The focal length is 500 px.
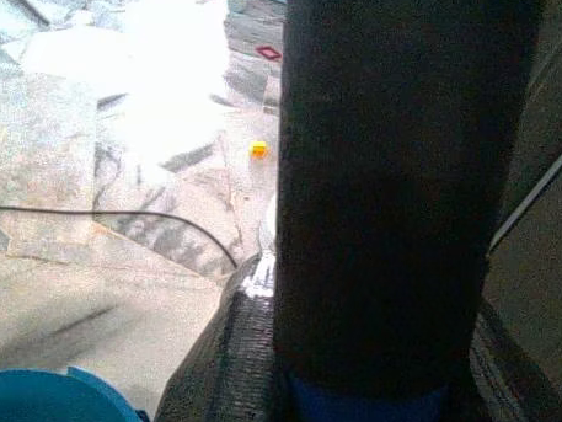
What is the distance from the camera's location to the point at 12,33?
53.45 inches

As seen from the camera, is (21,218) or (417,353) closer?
(417,353)

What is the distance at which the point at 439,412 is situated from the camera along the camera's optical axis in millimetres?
61

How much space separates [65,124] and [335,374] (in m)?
1.232

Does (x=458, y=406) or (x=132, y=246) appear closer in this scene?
(x=458, y=406)

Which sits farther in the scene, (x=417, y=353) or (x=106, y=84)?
(x=106, y=84)

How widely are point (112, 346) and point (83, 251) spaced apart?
20.7 centimetres

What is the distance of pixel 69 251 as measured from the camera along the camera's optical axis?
36.27 inches

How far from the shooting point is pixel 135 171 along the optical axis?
43.86 inches

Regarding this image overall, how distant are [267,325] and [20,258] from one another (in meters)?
0.943

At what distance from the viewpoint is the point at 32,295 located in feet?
2.769

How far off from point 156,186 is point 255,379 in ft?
3.527

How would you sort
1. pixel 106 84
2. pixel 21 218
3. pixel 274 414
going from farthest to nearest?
pixel 106 84
pixel 21 218
pixel 274 414

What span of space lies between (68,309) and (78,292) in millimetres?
37

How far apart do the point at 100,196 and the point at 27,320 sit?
0.308m

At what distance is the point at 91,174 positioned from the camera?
1073 mm

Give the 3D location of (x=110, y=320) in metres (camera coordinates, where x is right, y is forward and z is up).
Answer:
(-0.292, 0.845, -0.188)

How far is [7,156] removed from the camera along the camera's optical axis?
3.430 ft

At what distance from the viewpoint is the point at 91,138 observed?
1.154 metres

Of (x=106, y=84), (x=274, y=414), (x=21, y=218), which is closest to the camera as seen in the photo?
(x=274, y=414)

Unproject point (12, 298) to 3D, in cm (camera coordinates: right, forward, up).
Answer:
(-44.7, 83.2, -14.7)

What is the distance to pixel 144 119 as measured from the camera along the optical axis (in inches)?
49.21

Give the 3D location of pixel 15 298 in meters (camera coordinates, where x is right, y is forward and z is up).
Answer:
(-0.444, 0.834, -0.147)
